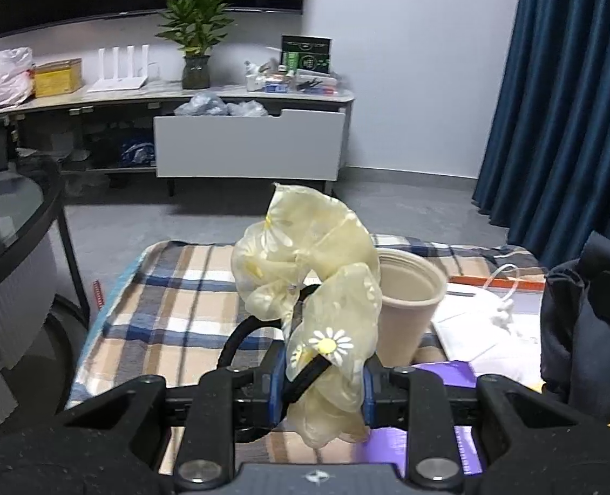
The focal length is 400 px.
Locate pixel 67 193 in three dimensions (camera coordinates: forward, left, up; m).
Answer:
(1.408, 0.954, 0.223)

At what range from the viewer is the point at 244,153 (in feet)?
4.038

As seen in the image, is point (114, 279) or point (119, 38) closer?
point (114, 279)

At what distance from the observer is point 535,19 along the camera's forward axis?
121.3cm

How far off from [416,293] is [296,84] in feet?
3.798

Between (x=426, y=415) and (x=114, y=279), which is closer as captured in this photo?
(x=426, y=415)

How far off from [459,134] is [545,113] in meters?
0.482

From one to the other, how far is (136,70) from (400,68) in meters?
1.082

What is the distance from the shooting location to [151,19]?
1.328 m

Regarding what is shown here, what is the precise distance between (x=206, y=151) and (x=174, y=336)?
0.930 m

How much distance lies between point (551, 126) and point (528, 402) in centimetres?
143.4

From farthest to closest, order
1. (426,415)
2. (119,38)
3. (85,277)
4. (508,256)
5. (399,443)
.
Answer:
(119,38), (85,277), (508,256), (399,443), (426,415)

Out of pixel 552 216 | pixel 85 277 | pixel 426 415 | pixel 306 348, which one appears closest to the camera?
pixel 426 415

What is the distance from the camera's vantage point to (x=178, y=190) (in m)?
1.582

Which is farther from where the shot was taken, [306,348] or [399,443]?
[399,443]

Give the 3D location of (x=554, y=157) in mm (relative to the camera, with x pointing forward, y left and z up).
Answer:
(1213, -886, 329)

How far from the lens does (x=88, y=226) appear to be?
4.303 feet

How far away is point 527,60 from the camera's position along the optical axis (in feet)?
4.283

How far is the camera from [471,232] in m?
1.508

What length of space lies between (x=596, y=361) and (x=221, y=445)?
0.205m

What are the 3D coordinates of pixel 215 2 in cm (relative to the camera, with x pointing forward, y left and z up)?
(117.1, 31.2, 83.8)

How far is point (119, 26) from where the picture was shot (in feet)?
4.342

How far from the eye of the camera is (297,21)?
4.672 feet
